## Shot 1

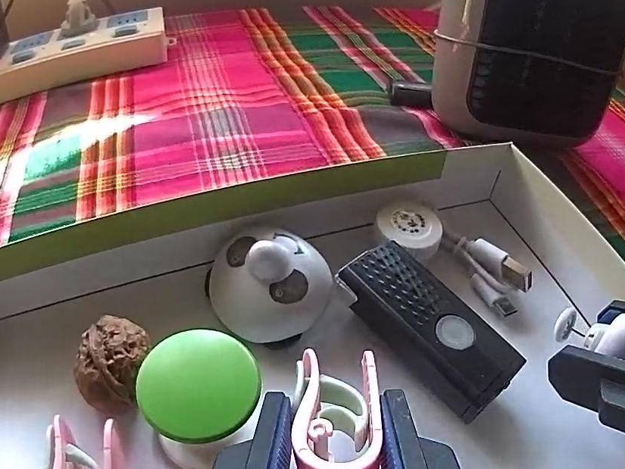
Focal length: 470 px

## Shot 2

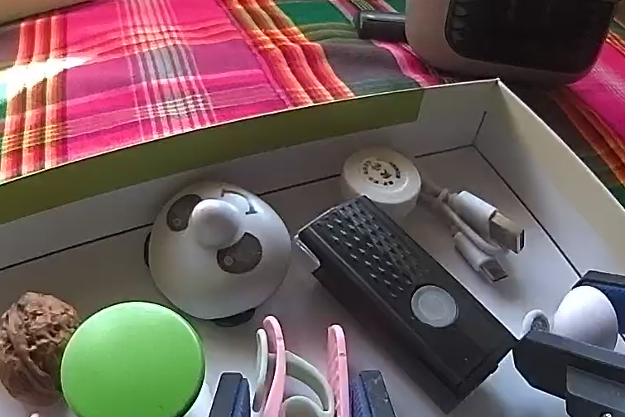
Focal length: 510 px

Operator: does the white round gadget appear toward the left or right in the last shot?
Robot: left
